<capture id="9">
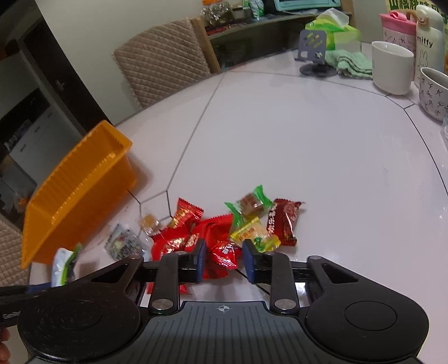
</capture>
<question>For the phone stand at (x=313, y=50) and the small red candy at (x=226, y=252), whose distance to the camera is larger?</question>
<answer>phone stand</answer>
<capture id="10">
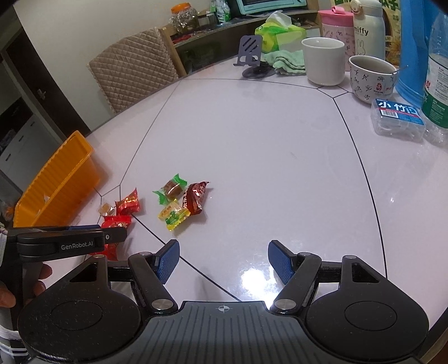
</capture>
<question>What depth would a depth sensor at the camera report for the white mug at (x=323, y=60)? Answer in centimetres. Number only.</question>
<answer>28.3</answer>
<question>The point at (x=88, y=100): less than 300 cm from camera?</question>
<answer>Yes</answer>
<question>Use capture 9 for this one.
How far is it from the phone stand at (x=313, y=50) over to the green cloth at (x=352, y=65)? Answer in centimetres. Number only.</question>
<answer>8.5</answer>
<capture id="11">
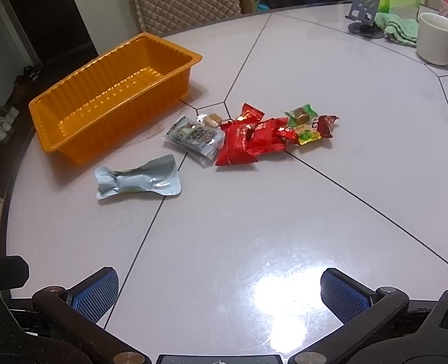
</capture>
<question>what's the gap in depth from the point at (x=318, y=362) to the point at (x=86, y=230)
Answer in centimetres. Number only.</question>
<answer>31.2</answer>
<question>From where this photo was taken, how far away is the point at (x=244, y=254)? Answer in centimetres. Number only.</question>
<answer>31.3</answer>
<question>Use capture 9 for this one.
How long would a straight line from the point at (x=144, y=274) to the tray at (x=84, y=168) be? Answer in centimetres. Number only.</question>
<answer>40.7</answer>
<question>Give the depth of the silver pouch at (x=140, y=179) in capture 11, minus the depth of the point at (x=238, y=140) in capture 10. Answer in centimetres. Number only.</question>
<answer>6.9</answer>
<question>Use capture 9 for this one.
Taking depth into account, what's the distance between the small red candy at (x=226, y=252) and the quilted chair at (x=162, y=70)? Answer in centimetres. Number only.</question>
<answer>106.4</answer>
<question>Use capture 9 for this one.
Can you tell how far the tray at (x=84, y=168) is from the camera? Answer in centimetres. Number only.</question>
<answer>37.9</answer>
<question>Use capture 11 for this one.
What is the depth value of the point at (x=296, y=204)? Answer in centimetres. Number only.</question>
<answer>34.0</answer>
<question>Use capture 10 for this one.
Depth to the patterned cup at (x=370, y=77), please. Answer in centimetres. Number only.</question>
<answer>22.1</answer>
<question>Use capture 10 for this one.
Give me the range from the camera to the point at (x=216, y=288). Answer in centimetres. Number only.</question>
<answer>18.9</answer>
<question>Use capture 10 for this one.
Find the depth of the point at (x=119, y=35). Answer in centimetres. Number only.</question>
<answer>88.6</answer>
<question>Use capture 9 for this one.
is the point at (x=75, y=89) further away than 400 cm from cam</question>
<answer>No</answer>
